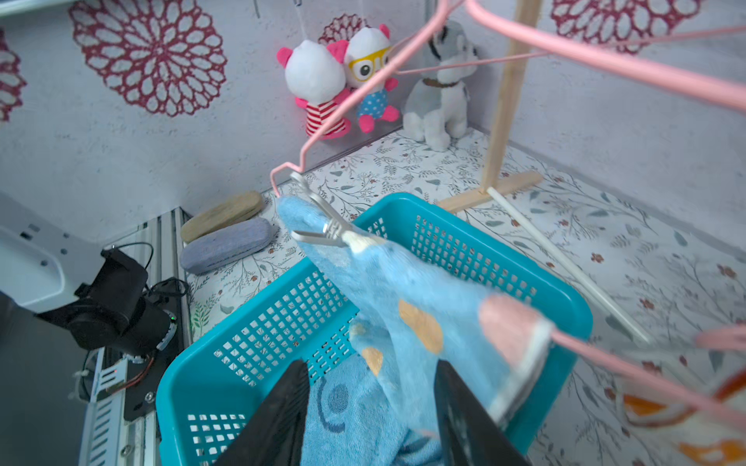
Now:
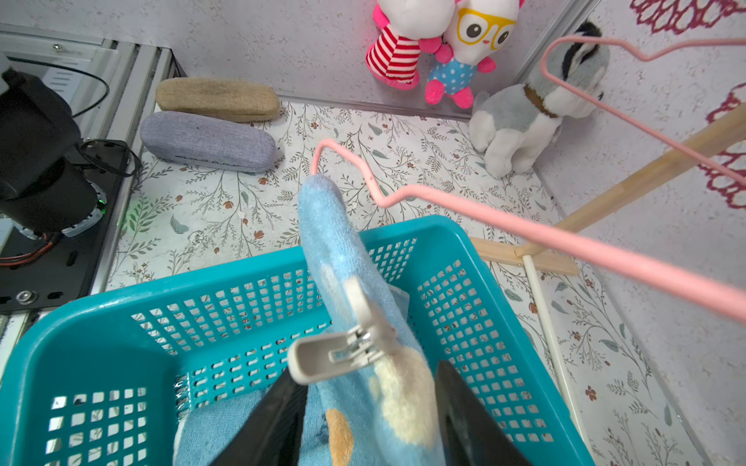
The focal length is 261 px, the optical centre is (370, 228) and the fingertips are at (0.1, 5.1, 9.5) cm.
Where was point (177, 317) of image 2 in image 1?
[242, 347]
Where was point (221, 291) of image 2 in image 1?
[262, 314]
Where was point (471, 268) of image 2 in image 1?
[426, 214]
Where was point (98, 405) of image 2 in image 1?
[215, 421]
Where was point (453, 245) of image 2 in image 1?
[408, 207]
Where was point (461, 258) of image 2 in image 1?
[418, 212]
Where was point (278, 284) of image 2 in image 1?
[298, 295]
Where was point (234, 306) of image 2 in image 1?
[277, 326]
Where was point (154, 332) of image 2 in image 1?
[233, 365]
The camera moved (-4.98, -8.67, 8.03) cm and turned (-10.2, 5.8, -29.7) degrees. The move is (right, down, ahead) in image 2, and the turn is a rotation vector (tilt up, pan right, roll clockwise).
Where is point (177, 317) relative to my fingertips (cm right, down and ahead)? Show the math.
Same point in image 1: (242, 347)
Lens distortion: small
Corrected for the turn = (242, 347) rotated by (10.2, -5.8, 29.7) degrees = (182, 217)
Parallax in y = 217 - 317 = -100 px
Pixels from centre = 217 - 228 = -11 px
Depth = (focal length * move down - pixels from centre * move ahead) / parallax = (261 * (-8.67) - (-11) * 8.03) / (-100) = (-2262.87 - (-88.33)) / (-100) = -2174.54 / (-100) = 21.7 cm
Right of the camera ≈ -16.0 cm
Down from the camera ≈ 7.0 cm
Offset = (right, down, depth) - fingertips = (-16.0, 7.0, 21.7) - (0.1, 5.1, 9.5) = (-16.1, 1.9, 12.2) cm
Is that point where the fingertips would close? no
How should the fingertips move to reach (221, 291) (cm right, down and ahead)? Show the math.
Same point in image 1: (262, 314)
Lens distortion: small
Corrected for the turn = (262, 314) rotated by (10.2, -5.8, 29.7) degrees = (215, 198)
Parallax in y = 198 - 291 = -93 px
Pixels from centre = 198 - 228 = -30 px
Depth = (focal length * move down - pixels from centre * move ahead) / parallax = (261 * (-8.67) - (-30) * 8.03) / (-93) = (-2262.87 - (-240.9)) / (-93) = -2021.97 / (-93) = 21.7 cm
Right of the camera ≈ -12.4 cm
Down from the camera ≈ 4.9 cm
Offset = (right, down, depth) - fingertips = (-12.4, 4.9, 21.7) - (0.1, 5.1, 9.5) = (-12.5, -0.2, 12.2) cm
Is that point where the fingertips would close? no
